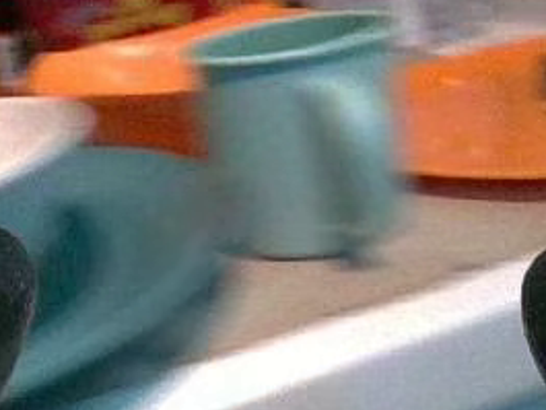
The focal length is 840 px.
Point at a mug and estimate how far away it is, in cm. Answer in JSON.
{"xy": [301, 130], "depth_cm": 28.4}
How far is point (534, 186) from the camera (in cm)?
33.5
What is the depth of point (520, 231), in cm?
30.6
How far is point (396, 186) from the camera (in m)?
0.306
